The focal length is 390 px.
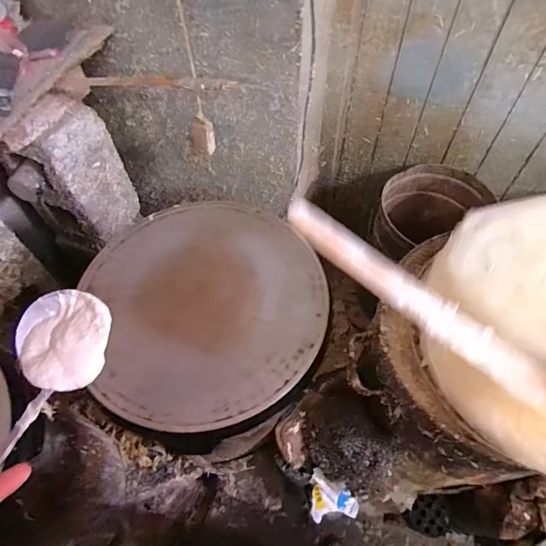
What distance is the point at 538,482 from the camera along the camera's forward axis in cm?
60.4

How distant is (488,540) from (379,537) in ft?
1.003

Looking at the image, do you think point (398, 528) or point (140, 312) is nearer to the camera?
point (140, 312)

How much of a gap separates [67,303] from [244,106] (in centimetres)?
63.9

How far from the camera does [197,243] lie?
65.1 cm

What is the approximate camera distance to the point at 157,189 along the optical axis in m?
1.314

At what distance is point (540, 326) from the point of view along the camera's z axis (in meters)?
0.448

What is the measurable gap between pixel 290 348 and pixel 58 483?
0.425m

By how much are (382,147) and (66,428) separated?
99.1 centimetres

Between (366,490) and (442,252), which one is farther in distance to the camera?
(366,490)

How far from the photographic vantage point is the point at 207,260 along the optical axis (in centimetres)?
63.1

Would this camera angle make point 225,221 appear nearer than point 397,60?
Yes

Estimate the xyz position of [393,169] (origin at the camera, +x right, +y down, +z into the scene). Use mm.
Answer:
(344, -296, 1125)

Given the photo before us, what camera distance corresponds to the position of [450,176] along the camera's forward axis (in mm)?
1068

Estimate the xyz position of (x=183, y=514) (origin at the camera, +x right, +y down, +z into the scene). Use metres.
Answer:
(-0.266, 0.719, 1.171)

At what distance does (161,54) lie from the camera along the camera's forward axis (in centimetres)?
85.1

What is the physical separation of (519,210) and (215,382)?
0.496 m

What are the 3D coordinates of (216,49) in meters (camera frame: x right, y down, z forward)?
(-0.114, -0.453, 0.800)

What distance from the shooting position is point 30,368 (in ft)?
1.318

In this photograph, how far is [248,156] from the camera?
3.324 ft

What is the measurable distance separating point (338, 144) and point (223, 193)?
0.358 meters

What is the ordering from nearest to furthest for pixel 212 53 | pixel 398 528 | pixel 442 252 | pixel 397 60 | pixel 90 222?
1. pixel 442 252
2. pixel 212 53
3. pixel 397 60
4. pixel 90 222
5. pixel 398 528

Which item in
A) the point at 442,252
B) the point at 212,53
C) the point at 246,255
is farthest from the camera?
the point at 212,53
